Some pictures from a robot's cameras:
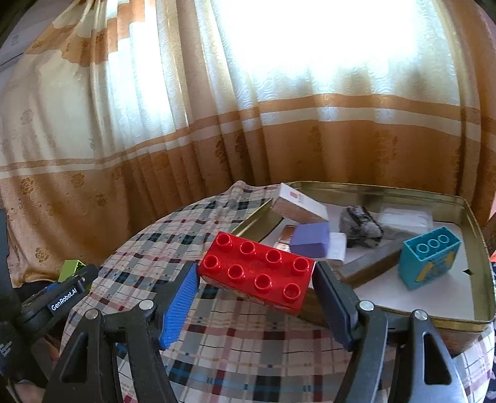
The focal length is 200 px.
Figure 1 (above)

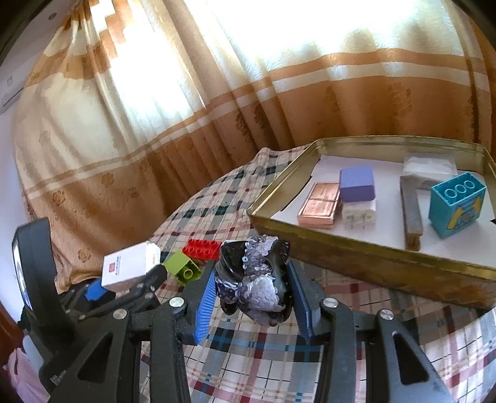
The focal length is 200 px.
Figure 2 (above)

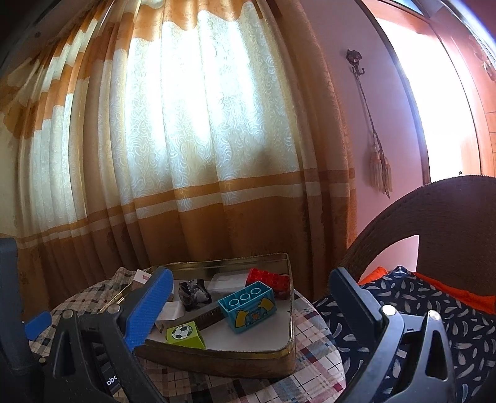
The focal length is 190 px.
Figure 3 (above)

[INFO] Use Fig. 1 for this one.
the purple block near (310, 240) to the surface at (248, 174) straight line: 488mm.
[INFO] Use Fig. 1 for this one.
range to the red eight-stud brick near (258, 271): 104mm.
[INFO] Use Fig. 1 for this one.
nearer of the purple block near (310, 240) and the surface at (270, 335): The surface at (270, 335).
